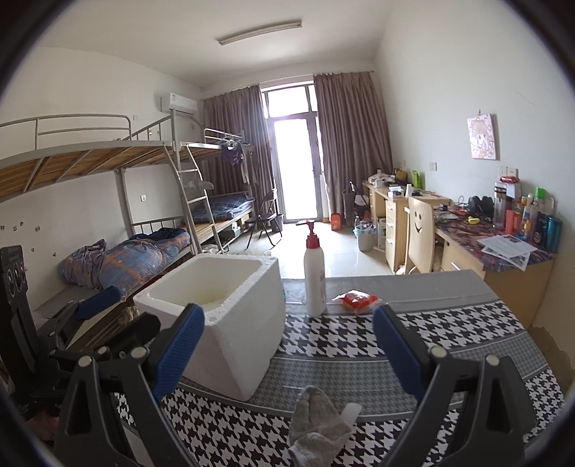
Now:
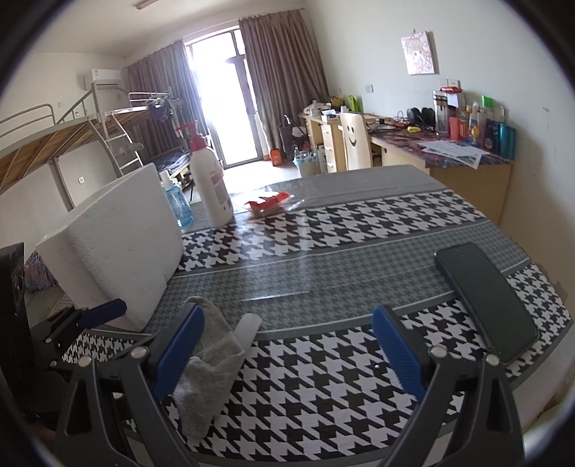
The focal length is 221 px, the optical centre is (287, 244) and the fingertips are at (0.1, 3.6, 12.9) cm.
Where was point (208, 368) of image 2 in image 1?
[330, 441]
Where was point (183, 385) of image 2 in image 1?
[302, 452]
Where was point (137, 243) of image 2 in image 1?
[257, 331]
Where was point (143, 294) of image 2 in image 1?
[254, 373]
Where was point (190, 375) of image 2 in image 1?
[310, 445]
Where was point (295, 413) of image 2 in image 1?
out of view
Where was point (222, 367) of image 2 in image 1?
[339, 441]
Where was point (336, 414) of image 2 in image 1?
out of view
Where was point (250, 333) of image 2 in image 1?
[353, 417]
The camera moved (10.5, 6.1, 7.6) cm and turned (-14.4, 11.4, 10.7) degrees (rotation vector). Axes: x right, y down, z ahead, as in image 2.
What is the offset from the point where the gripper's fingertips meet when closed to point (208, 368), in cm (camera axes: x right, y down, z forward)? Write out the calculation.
Match in image 1: (330, 441)
Lens distortion: too large to triangulate
Depth ~ 14.8 cm
Right of the camera ~ -6.3 cm
Down from the camera ~ 9.8 cm
From the fingertips = (right, down, depth) - fingertips = (-6.3, 9.8, 14.8) - (0.1, 3.6, 12.9) = (-6.4, 6.2, 1.9) cm
Is that point where the fingertips would close? no
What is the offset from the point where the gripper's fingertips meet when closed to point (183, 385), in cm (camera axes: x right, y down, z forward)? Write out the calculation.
Match in image 1: (302, 452)
Lens distortion: too large to triangulate
Depth ~ 14.2 cm
Right of the camera ~ -8.8 cm
Down from the camera ~ 11.8 cm
From the fingertips = (right, down, depth) - fingertips = (-8.8, 11.8, 14.2) - (0.1, 3.6, 12.9) = (-8.9, 8.2, 1.3) cm
Is that point where the fingertips would close? no
